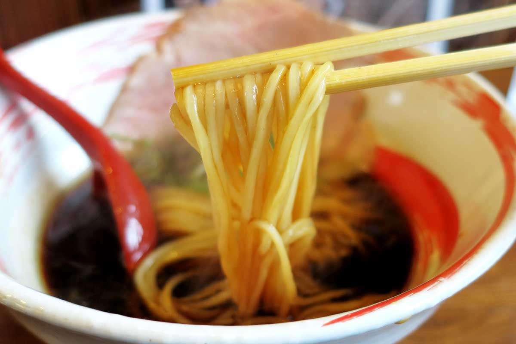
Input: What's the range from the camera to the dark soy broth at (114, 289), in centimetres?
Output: 25.7
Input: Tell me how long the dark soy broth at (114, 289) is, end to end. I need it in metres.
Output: 0.145
